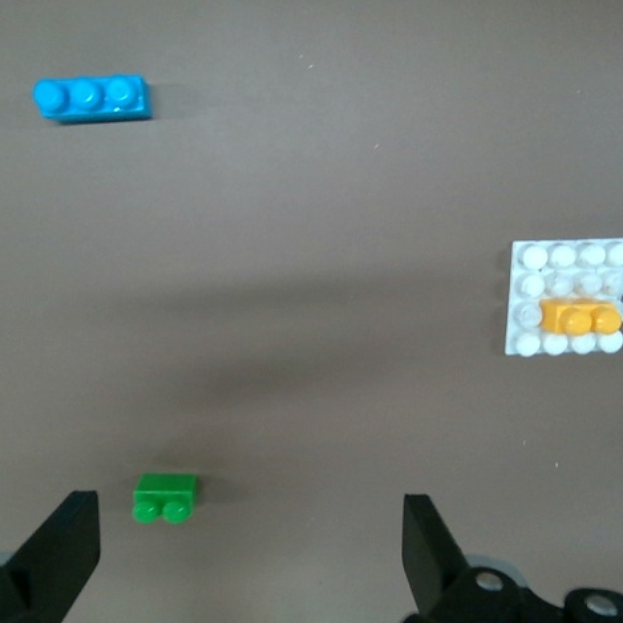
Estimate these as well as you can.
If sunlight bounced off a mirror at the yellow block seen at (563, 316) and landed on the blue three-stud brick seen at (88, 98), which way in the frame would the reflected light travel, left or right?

left

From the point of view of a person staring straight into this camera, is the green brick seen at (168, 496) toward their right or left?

right

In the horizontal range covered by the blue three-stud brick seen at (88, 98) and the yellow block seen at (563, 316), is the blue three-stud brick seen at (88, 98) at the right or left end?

left

